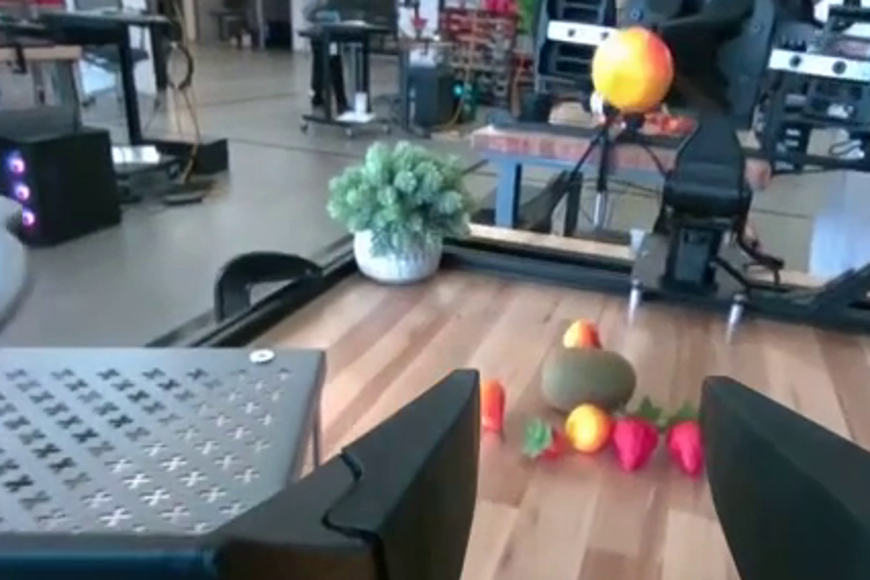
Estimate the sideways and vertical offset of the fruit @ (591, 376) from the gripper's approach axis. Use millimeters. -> right by 32; down by 168
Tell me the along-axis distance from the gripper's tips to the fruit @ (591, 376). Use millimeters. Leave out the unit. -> 348
